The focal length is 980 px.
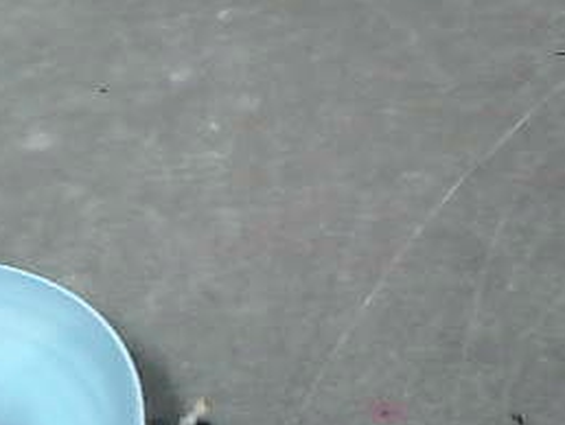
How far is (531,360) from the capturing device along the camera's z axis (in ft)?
1.02

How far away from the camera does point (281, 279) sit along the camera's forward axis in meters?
0.35

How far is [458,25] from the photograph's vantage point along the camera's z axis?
52.9 centimetres

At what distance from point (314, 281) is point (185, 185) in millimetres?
90

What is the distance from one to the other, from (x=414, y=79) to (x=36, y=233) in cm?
19.6

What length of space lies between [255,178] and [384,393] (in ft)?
0.46

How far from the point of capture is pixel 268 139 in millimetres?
443

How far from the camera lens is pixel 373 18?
21.50 inches

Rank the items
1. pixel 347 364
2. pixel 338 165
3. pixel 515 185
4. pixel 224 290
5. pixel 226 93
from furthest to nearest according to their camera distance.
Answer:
pixel 226 93, pixel 338 165, pixel 515 185, pixel 224 290, pixel 347 364

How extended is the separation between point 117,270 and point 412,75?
0.19m

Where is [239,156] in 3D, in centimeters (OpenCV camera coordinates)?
(-1.9, -2.4, 43.1)

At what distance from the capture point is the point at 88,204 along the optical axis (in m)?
0.41

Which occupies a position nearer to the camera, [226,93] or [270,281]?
[270,281]

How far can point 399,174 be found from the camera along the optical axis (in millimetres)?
408

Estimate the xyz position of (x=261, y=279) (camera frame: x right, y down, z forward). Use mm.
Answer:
(-7, 24, 355)

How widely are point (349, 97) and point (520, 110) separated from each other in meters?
0.08

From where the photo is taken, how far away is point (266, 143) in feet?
1.45

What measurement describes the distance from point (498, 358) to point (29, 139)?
0.835 feet

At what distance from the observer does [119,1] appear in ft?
2.00

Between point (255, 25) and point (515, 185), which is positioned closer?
point (515, 185)

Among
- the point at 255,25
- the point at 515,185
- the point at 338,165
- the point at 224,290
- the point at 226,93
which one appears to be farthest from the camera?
the point at 255,25

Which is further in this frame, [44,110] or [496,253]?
[44,110]

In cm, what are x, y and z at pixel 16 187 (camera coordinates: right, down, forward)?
(-11.7, -1.1, 42.6)
